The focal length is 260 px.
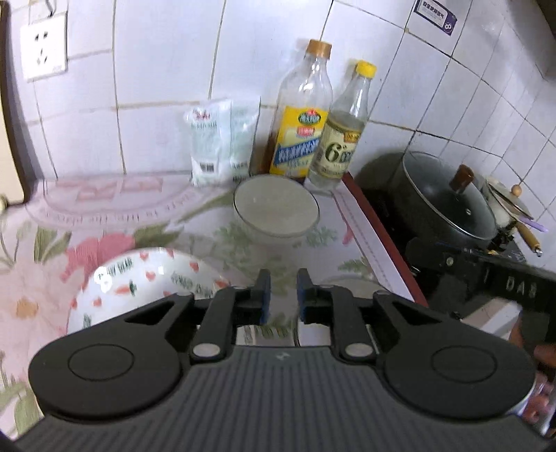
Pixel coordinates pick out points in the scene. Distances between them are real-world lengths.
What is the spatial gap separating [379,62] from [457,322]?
18.36 inches

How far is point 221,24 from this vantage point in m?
0.284

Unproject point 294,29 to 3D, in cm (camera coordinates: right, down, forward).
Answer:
(2.0, -27.7, 31.6)

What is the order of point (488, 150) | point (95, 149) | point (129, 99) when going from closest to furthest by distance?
point (129, 99) < point (95, 149) < point (488, 150)

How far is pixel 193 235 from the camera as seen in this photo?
1.184 feet

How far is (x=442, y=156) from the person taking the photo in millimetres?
637

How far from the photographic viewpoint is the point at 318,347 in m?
0.062

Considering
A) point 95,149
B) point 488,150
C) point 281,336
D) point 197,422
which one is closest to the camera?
point 197,422

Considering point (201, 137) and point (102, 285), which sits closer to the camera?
point (102, 285)

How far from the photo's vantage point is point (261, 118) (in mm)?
420

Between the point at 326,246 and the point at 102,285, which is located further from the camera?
the point at 326,246

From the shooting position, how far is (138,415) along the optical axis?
0.113 feet

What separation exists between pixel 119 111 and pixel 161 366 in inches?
16.13

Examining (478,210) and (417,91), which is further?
(417,91)

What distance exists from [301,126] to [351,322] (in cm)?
35.1

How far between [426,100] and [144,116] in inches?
22.26

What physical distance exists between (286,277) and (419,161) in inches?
14.27

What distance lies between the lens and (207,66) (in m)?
0.328

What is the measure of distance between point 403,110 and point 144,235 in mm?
547

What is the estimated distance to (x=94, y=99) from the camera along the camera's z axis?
0.296 meters

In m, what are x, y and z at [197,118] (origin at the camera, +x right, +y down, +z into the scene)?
(-0.124, -0.144, 0.356)

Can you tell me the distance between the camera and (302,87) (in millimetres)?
356

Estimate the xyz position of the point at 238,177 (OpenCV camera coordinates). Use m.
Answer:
(-0.073, -0.064, 0.438)
